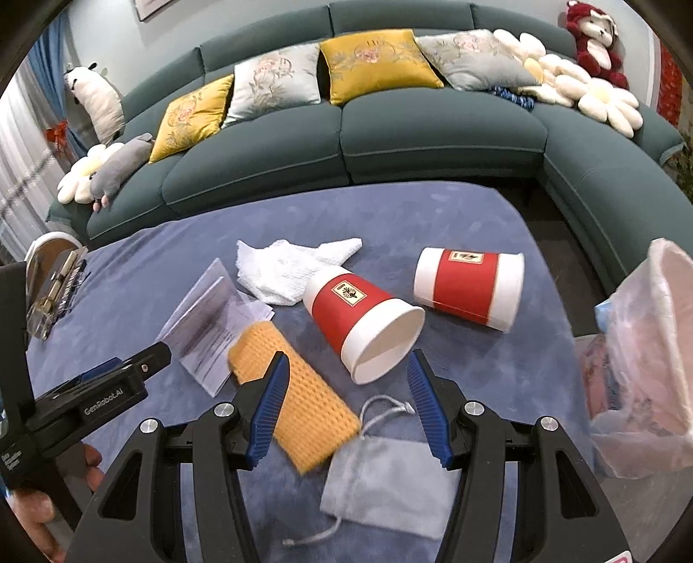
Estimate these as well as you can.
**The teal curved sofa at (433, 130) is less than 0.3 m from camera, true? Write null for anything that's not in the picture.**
nope

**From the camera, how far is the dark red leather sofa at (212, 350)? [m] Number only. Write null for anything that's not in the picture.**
null

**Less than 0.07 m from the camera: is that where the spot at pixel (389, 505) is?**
nope

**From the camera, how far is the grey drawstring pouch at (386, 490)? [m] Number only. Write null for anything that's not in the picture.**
0.154

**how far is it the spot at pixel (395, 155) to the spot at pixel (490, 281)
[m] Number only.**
0.668

